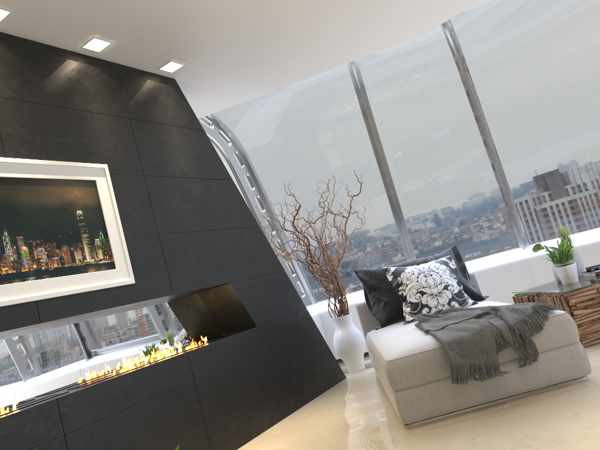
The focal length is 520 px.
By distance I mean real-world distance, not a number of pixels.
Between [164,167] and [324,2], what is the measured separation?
1678 millimetres

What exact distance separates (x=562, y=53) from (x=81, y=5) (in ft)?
14.6

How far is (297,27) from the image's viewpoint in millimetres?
4021

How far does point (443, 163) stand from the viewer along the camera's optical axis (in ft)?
19.9

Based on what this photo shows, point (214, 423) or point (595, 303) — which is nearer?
point (214, 423)

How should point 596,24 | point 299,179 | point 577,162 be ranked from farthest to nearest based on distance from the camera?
1. point 299,179
2. point 577,162
3. point 596,24

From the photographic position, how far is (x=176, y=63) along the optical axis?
404 centimetres

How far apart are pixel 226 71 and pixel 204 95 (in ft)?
1.47

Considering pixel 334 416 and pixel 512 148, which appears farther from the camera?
pixel 512 148

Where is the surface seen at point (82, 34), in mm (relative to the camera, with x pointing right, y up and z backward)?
(-1393, 1224, -3335)

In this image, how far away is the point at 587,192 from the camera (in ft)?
18.1

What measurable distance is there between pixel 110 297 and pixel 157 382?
61 centimetres

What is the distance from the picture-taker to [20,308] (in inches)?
106

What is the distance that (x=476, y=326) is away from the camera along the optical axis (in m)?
3.12

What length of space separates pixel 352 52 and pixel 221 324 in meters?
2.69

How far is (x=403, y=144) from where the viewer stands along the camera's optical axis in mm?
6086

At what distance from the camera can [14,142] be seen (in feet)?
9.67

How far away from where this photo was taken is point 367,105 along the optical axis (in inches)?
236

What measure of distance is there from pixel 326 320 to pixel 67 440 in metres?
3.75

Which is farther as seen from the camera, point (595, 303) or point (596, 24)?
point (596, 24)

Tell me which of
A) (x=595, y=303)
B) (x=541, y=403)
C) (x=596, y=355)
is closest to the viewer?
(x=541, y=403)

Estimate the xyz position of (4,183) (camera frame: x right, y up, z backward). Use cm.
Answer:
(-160, 23, -282)

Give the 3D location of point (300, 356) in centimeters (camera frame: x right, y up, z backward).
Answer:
(0, -116, -459)
